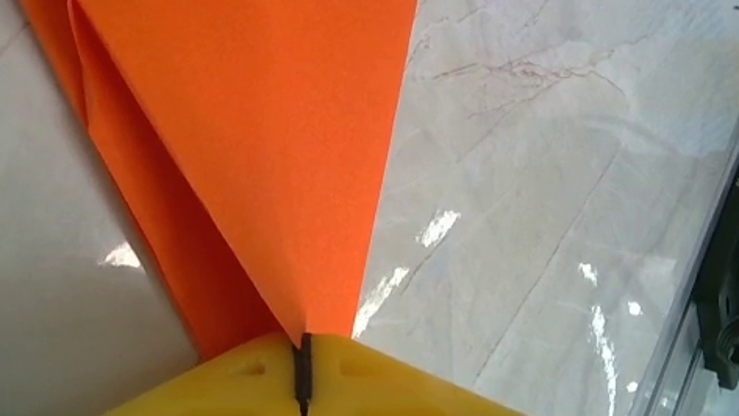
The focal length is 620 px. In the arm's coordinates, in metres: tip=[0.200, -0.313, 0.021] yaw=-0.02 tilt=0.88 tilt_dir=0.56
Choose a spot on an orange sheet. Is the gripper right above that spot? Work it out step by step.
Orange sheet: at (221, 8)
Going straight down, the gripper lands at: (275, 360)
Error right in the picture ≈ -0.011 m
Error up in the picture ≈ 0.054 m
Picture right, in the arm's axes = (cos(yaw), sin(yaw)) = (cos(-0.02), sin(-0.02)) = (1.000, -0.020)
Picture up, in the arm's axes = (-sin(yaw), cos(yaw)) = (0.020, 1.000)
Move = error right × picture right + error up × picture up = -0.011 × (1.000, -0.020) + 0.054 × (0.020, 1.000) = (-0.010, 0.054) m
New position = tip + move = (0.200, -0.313) + (-0.010, 0.054) = (0.190, -0.259) m
Length of the move = √((-0.010)² + 0.054²) = 0.055 m
Lined up (within 0.02 m)? 0.055 ≥ 0.02, so no
